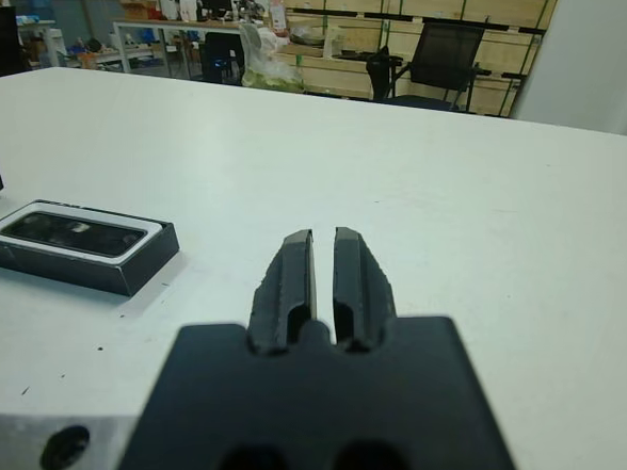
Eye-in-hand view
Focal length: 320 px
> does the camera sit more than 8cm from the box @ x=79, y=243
yes
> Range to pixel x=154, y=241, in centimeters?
Roughly 19cm.
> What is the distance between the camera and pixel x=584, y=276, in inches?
It's roughly 8in from the lens.
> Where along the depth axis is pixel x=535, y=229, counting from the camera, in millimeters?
About 262mm from the camera.
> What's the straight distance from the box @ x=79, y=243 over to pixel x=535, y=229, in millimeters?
Looks like 333mm.
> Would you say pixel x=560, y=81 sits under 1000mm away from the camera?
no
